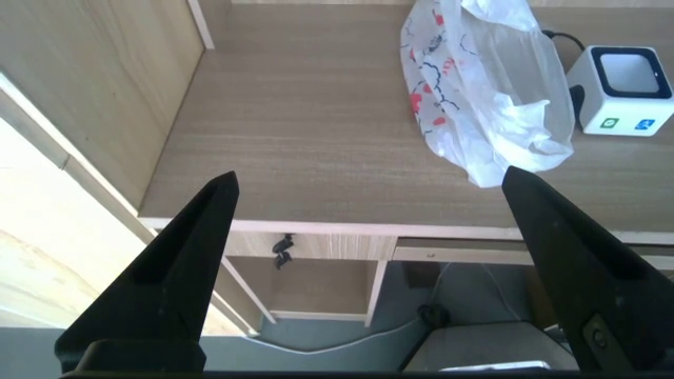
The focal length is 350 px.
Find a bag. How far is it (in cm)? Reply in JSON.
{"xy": [484, 95], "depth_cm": 34.1}
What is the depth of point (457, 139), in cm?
40.6
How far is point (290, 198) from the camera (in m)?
0.411
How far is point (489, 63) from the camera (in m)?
0.541
